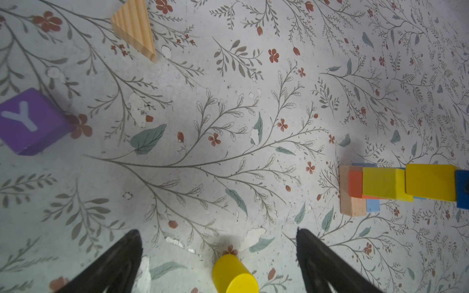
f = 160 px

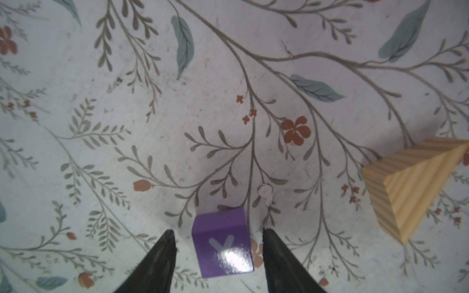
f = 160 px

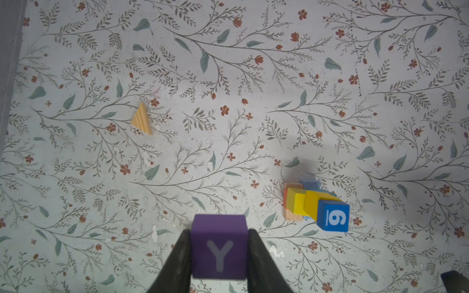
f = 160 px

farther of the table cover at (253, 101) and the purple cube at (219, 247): the table cover
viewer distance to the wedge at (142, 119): 28.7 centimeters
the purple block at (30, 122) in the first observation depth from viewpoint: 10.5 centimeters
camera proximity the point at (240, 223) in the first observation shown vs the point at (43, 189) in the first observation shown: the point at (43, 189) in the first observation shown
